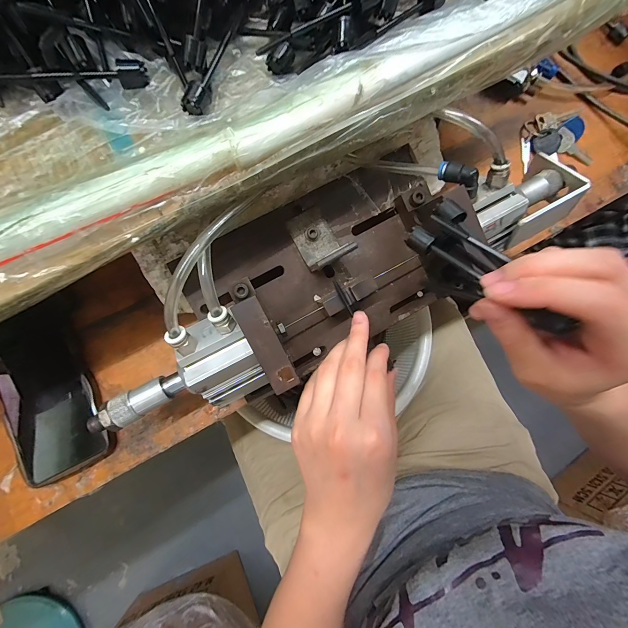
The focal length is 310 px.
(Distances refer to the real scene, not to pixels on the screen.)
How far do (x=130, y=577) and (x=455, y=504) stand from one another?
1.022 m

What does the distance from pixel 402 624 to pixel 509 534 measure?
0.102 metres

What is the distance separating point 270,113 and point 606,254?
0.630ft

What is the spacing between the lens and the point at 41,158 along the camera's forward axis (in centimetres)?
19.9

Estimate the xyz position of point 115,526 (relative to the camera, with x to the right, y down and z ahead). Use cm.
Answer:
(-58.1, 62.1, 90.6)

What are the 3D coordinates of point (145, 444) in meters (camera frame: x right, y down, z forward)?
(-0.161, 0.125, 0.296)

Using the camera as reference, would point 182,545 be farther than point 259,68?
Yes

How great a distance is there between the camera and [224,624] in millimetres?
650

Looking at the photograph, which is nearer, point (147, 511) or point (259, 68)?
point (259, 68)

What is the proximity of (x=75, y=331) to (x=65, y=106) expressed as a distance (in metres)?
0.204

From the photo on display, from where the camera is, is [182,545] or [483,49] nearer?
[483,49]

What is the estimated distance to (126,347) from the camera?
31.4 centimetres

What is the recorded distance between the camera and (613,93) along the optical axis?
38.2cm

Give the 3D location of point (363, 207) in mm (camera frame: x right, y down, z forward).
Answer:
(47, -99, 290)

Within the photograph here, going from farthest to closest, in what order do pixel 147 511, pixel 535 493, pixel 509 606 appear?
1. pixel 147 511
2. pixel 535 493
3. pixel 509 606

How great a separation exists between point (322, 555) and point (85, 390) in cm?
25.2

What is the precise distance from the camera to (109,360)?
30.7 cm

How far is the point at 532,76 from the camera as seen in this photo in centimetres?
36.4

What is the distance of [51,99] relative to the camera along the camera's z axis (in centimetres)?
19.6

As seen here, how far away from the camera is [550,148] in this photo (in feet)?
1.163

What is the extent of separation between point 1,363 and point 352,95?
1.275 feet

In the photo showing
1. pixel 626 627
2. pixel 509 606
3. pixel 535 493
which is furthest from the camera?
pixel 535 493

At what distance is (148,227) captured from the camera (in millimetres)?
191
